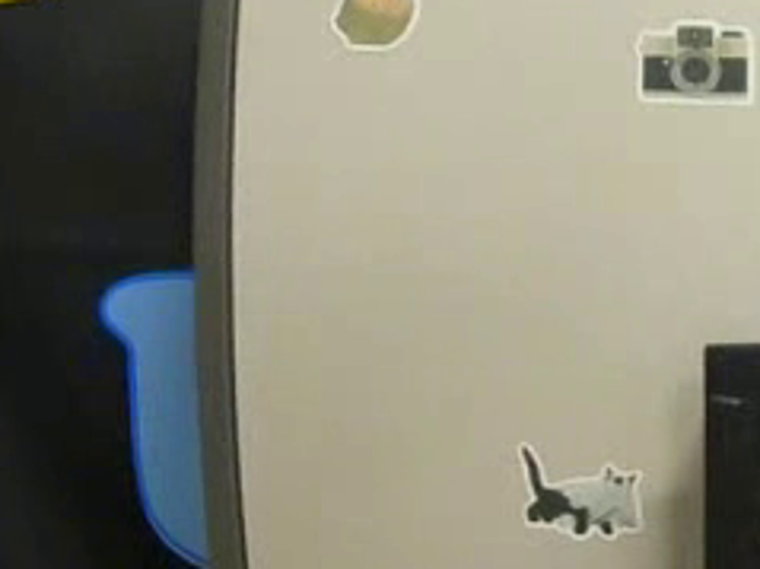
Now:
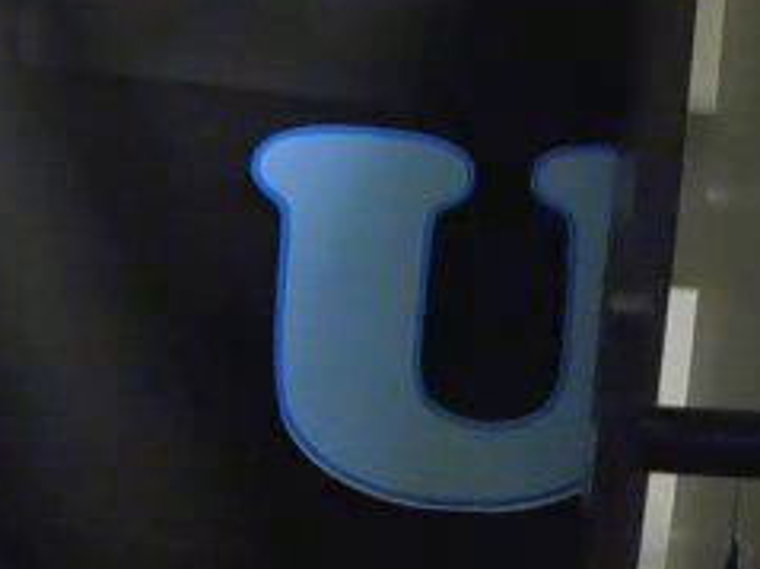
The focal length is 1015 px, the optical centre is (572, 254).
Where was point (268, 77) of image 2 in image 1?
[116, 237]
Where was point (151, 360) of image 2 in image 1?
[43, 473]
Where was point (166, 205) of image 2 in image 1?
[49, 352]
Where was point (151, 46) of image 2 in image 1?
[15, 213]
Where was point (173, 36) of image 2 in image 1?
[31, 204]
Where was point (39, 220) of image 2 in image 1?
out of view
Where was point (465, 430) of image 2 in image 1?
hidden
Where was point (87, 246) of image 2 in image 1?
out of view
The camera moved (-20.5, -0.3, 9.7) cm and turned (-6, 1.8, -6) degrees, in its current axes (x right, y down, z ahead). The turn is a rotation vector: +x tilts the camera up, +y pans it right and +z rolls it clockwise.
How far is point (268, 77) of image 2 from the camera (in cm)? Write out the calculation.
Match in image 1: (116, 237)
Lens distortion: too large to triangulate
Depth ≈ 71.5 cm
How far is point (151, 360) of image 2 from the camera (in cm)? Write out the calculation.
Match in image 1: (43, 473)
Lens distortion: too large to triangulate
Depth ≈ 72.8 cm
